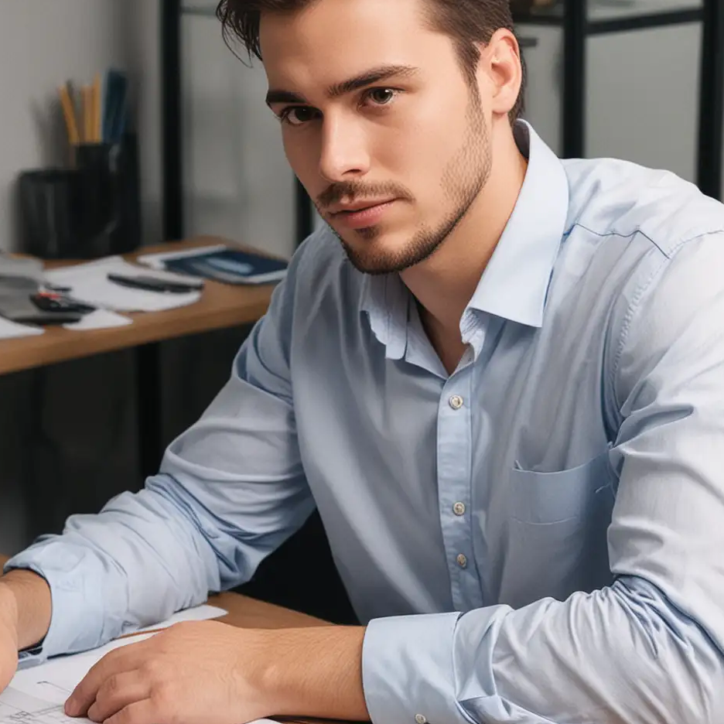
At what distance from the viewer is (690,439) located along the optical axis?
1.22 meters

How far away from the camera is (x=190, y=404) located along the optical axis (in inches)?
137

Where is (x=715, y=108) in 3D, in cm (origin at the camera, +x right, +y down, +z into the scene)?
(64, -46, 304)

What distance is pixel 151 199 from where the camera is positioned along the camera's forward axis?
3441 millimetres

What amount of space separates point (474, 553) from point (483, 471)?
3.0 inches

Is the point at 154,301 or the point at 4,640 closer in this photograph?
the point at 4,640

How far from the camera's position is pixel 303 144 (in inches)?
56.1

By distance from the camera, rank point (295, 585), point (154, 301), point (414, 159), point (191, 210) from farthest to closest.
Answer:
point (191, 210) > point (154, 301) > point (295, 585) > point (414, 159)

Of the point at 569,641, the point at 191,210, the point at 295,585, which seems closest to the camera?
the point at 569,641

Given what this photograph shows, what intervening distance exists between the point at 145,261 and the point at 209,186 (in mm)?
383

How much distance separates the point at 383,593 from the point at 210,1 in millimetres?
1920

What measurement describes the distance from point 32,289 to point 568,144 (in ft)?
3.03

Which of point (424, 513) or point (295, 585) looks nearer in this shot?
point (424, 513)

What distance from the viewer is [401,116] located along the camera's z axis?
1385mm

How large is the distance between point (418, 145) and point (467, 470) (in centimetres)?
28

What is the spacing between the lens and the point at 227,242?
10.7ft

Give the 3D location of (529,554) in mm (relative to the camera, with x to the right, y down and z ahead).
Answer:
(141, 162, 1397)

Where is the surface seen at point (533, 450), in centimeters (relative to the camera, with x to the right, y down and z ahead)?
(15, 8, 141)

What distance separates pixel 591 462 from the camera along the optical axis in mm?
1373

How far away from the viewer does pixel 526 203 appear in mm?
1454

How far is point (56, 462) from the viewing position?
336cm

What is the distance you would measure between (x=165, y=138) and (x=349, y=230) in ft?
6.34

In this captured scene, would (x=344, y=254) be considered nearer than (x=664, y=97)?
Yes
